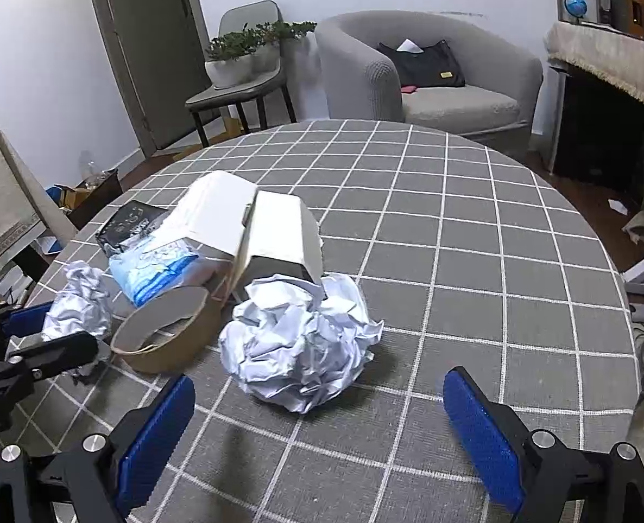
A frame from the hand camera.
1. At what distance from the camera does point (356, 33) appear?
43.0 in
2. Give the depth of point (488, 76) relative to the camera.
38.8 in
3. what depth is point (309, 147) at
13.4 in
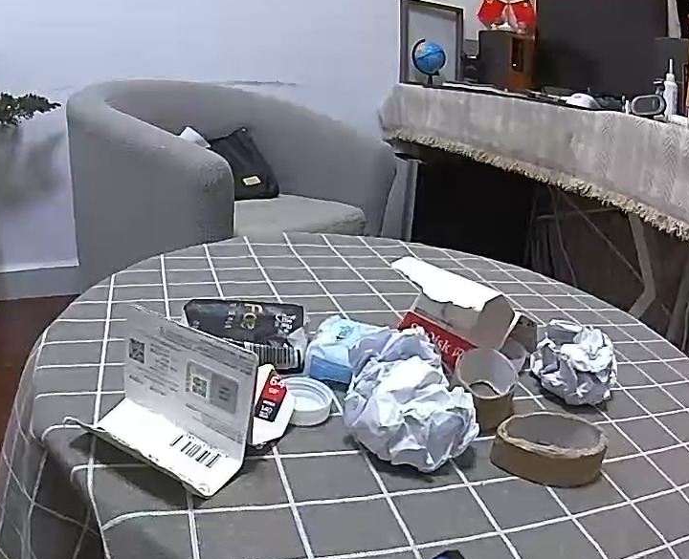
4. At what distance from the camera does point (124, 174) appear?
44.0 in
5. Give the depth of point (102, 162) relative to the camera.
45.6 in
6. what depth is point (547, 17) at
69.4 in
